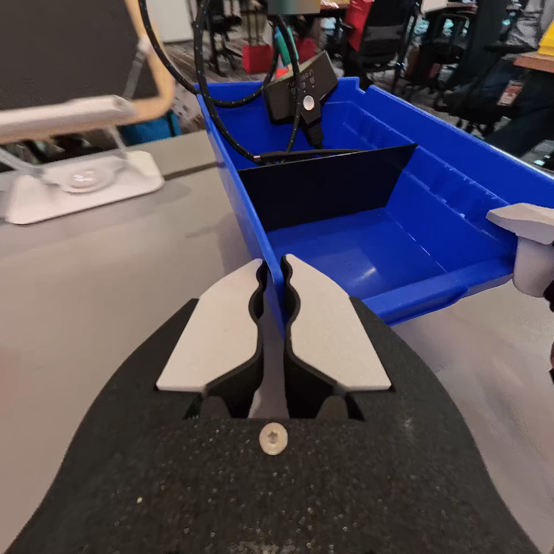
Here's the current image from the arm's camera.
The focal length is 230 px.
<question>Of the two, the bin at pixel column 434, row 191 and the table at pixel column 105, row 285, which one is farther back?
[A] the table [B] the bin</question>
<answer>A</answer>
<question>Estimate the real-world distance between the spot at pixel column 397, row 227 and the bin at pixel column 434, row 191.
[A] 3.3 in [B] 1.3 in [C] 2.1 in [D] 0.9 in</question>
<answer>C</answer>
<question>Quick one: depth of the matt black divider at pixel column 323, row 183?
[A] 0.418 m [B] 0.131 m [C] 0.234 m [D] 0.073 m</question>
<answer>C</answer>
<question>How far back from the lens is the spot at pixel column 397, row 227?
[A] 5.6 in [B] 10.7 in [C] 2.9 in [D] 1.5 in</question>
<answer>B</answer>
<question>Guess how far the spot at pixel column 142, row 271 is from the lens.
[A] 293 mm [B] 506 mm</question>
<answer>A</answer>
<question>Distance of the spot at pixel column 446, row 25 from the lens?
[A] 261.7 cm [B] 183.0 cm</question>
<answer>A</answer>
